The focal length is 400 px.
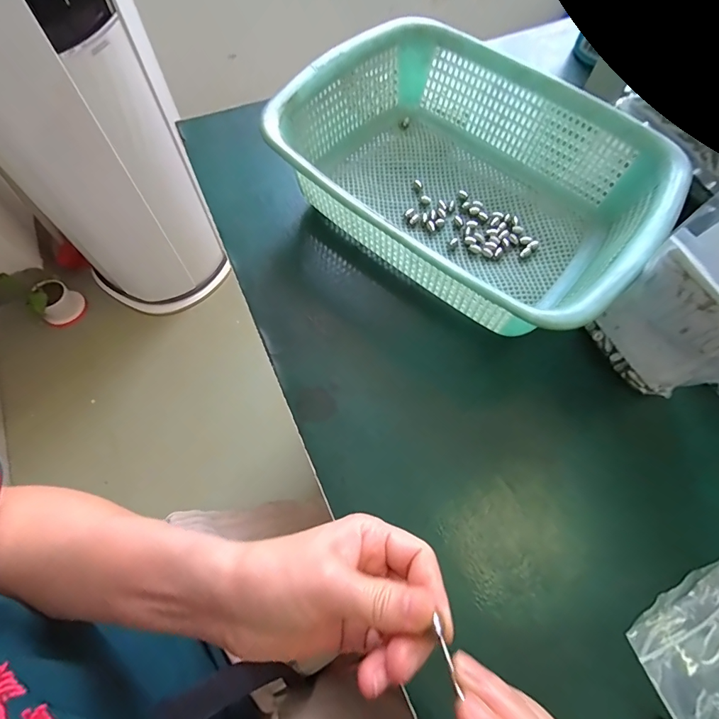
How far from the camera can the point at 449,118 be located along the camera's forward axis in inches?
16.37

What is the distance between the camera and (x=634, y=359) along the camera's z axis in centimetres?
30.1

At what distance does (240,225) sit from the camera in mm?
373

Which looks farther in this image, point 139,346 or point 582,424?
point 139,346

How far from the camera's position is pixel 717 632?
0.244 m

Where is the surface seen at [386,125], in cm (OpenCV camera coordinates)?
(2.7, -24.2, 41.6)

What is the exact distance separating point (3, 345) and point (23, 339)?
49 millimetres

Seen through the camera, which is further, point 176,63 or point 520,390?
point 176,63

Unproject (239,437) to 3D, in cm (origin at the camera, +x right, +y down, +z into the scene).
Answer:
(-32.4, 21.1, 108.4)

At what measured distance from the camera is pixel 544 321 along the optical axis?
9.58 inches

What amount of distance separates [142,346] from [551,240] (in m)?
1.141

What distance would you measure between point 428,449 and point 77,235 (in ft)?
3.979

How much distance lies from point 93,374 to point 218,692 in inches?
42.00

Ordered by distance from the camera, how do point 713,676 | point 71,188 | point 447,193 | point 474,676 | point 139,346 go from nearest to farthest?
point 474,676
point 713,676
point 447,193
point 71,188
point 139,346

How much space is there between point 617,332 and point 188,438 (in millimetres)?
1024

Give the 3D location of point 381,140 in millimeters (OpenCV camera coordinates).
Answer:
(22, -224, 412)

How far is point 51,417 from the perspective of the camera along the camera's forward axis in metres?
1.061

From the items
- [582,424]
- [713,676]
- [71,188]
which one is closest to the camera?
[713,676]

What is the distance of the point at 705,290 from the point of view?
0.224 metres

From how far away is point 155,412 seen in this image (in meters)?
1.082

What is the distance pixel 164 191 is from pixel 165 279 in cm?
27.2

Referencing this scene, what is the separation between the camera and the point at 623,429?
329 mm

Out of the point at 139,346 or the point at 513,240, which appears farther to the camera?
the point at 139,346
